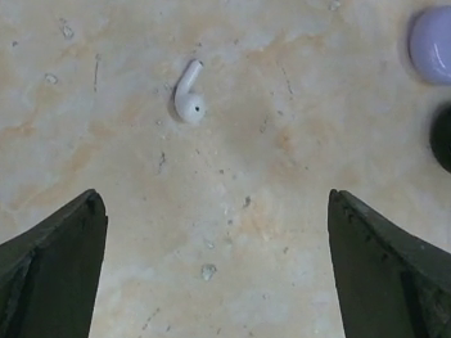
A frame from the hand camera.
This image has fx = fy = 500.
Prompt: how far sideways is the white earbud located at 189,106 from the tool tip
Answer in centimetres. Digits only. Use signs: + is right.
Response: -1.5

Prompt: How far is the white earbud located at 189,106 from where the picture was taken (centimetres)? Digits only.
Response: 25.8

